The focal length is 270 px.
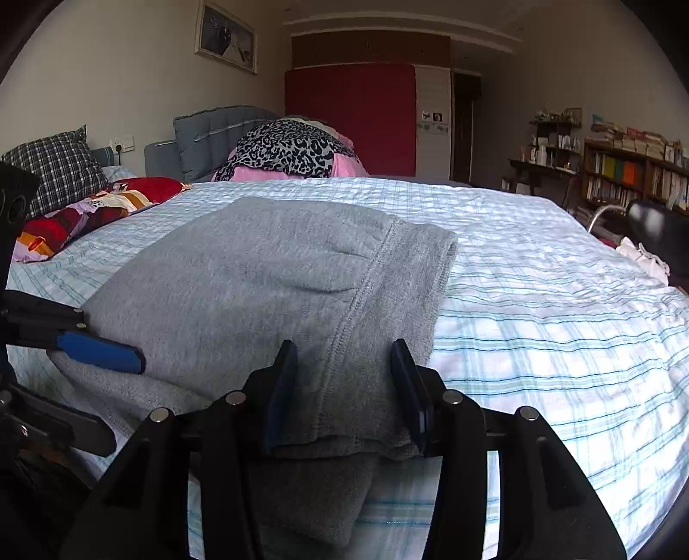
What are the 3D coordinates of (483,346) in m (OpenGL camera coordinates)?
(0.092, -0.041, -0.149)

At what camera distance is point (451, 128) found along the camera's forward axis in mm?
3238

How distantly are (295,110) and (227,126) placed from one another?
2.081 m

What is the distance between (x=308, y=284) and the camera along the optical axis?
0.141 metres

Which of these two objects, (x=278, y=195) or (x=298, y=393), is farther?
(x=278, y=195)

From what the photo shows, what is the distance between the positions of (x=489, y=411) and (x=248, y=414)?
0.077 m

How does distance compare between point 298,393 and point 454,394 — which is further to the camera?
point 298,393

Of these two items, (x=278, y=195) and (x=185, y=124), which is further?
(x=185, y=124)

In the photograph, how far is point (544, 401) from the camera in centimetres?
10.5

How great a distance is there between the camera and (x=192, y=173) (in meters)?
1.326

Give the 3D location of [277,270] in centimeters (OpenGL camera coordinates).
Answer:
(-3.7, 0.7, -15.0)

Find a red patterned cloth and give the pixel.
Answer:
[86,206]

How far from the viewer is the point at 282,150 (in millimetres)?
1092

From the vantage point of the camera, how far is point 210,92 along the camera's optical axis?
1.547 meters

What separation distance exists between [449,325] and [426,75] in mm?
4118

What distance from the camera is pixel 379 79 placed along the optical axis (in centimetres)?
277.0

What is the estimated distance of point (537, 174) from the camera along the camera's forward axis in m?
2.530

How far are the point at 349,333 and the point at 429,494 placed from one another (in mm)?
80
